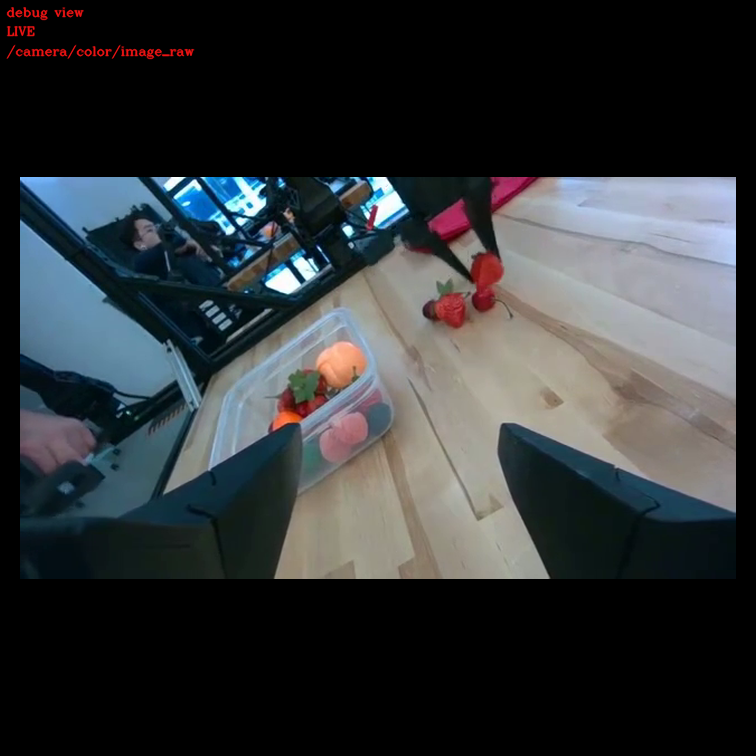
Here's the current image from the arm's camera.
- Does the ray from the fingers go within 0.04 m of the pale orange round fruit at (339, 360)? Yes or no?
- No
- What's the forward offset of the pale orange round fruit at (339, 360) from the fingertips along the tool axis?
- 0.258 m
